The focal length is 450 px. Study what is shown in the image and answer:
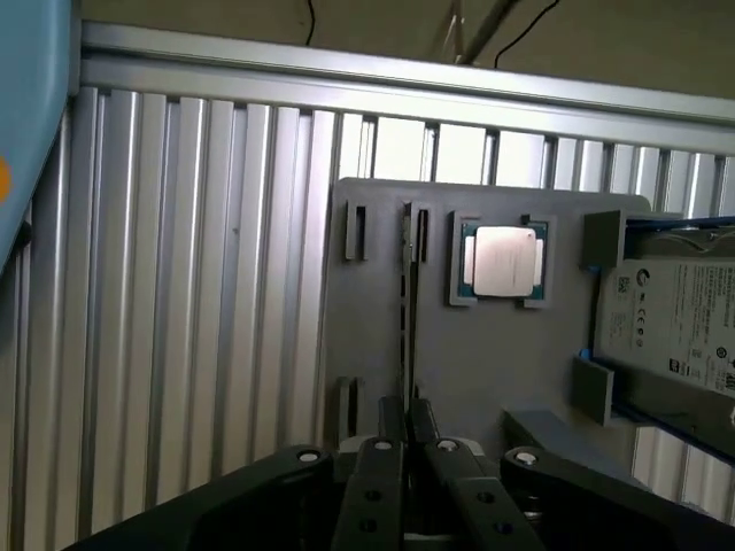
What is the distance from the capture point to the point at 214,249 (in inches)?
11.01

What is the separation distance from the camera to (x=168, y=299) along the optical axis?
279mm

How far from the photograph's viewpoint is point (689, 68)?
3.861 feet

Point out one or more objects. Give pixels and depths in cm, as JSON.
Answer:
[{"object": "ram", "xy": [404, 311], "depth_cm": 28.0}, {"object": "processor chip", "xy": [504, 262], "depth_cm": 27.2}, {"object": "grey holder plate", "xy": [482, 357], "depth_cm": 28.8}]

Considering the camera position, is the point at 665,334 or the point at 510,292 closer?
the point at 665,334

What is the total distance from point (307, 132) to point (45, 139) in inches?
5.51

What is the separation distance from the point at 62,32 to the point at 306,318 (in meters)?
0.20

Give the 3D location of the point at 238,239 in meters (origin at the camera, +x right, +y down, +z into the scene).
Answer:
(-0.080, -0.026, 0.283)

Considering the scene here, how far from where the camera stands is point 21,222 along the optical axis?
23.6 centimetres

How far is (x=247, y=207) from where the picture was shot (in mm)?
280

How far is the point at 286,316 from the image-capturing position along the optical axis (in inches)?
11.25

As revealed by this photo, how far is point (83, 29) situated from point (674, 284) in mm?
355

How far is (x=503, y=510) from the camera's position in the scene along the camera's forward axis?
0.08 meters

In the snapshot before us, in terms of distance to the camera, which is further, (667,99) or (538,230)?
(667,99)

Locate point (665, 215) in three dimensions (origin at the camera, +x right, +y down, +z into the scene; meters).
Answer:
(0.168, -0.037, 0.251)

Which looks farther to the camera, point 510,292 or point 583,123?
point 583,123

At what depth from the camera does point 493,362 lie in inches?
11.39

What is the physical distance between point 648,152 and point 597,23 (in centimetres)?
110.4
